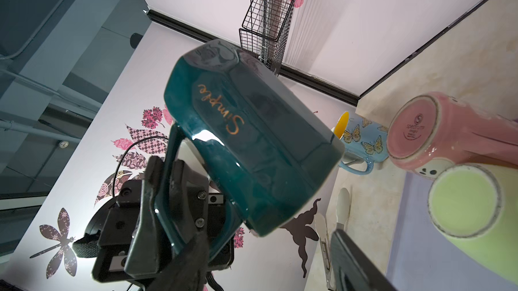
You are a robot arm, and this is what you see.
Input: Find: distance between gripper tips and the dark green mug near (271, 152).
Output: Roughly 4.1 cm.
Input: how far in front of the tool tip is the light green mug near (489, 204), along the approach
Output: Close to 4.0 cm.
Input: Sideways adjustment for the light green mug near (489, 204)?
Output: Looks like 15.6 cm right.
